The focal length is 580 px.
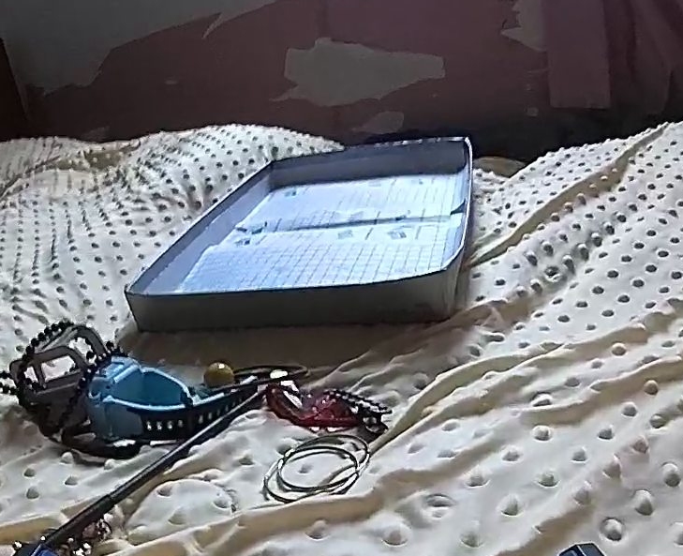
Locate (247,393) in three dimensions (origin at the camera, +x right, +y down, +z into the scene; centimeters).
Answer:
(-5.4, 6.6, 32.4)

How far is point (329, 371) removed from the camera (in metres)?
0.342

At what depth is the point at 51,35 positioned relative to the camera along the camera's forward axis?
58.26 inches

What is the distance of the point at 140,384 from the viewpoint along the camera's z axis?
1.077 ft

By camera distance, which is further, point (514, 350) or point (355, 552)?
point (514, 350)

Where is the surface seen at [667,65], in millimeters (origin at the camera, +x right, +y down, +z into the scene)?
(683, -479, 1023)

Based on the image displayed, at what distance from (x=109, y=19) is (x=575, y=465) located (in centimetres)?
162.8

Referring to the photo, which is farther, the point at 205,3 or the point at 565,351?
the point at 205,3

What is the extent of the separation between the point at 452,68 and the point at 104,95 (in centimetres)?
96.2

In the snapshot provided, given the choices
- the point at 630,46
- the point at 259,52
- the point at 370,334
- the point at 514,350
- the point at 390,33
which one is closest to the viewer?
the point at 514,350

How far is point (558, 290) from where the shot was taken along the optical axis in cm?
40.4

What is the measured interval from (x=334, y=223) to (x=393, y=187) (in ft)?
0.349

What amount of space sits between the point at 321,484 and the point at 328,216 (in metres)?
0.363

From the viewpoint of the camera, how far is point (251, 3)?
1311 millimetres

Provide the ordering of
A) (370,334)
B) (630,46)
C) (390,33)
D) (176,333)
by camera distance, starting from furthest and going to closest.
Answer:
1. (390,33)
2. (630,46)
3. (176,333)
4. (370,334)

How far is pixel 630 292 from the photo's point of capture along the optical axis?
0.367m

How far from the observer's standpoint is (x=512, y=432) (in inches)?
9.96

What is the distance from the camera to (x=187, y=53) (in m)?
1.409

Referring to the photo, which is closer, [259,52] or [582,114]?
[582,114]

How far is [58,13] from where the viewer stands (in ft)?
4.741

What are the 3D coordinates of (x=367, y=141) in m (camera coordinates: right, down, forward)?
(0.065, -0.331, 1.363)

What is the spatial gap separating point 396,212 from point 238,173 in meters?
0.235

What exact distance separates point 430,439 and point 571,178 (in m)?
0.381
